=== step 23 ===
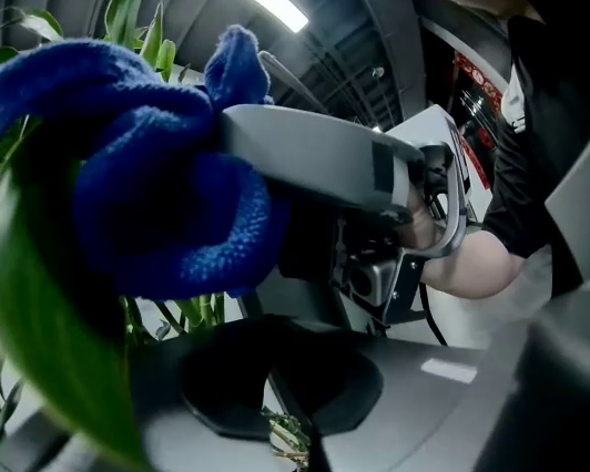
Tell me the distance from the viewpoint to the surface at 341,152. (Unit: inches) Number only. 2.7
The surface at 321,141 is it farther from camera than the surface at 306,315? no
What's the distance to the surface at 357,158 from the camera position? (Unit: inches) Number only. 2.8
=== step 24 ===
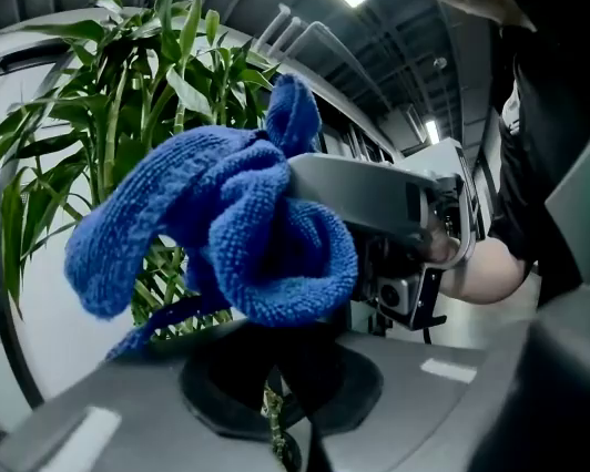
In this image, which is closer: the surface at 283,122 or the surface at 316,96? surface at 283,122
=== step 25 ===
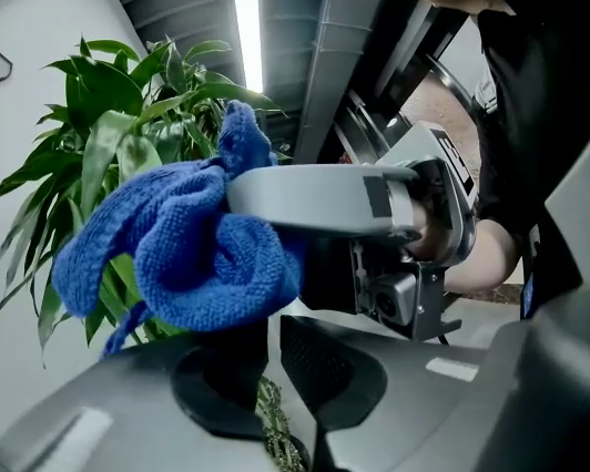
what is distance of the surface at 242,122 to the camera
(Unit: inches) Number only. 3.3
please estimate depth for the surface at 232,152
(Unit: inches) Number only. 3.4
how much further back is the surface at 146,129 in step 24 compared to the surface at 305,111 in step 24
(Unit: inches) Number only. 3.1
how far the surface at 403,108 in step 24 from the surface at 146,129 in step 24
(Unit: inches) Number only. 141.1
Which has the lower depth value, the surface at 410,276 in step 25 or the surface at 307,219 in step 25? surface at 307,219 in step 25
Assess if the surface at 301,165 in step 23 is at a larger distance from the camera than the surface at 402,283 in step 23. no
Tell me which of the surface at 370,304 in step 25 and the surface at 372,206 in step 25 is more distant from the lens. surface at 370,304 in step 25
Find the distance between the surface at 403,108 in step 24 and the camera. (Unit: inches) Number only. 88.0
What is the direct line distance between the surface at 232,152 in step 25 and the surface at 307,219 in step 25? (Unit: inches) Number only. 2.3
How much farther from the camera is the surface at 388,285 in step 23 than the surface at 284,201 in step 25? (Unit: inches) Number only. 1.6
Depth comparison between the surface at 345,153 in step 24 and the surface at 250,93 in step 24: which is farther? surface at 345,153 in step 24
